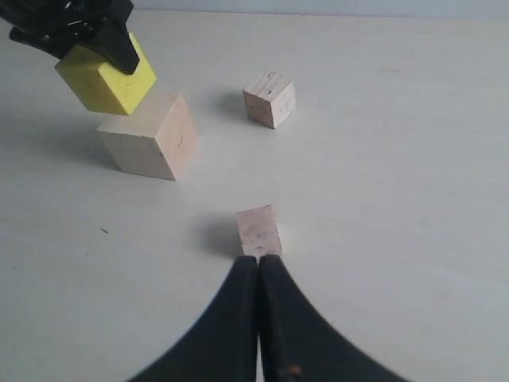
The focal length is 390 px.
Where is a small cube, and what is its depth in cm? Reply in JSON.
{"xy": [151, 142], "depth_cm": 44.7}
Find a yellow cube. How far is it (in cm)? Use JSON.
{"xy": [103, 87], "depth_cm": 37.5}
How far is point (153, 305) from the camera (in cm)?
40.0
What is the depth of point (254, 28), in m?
0.69
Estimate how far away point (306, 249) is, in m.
0.41
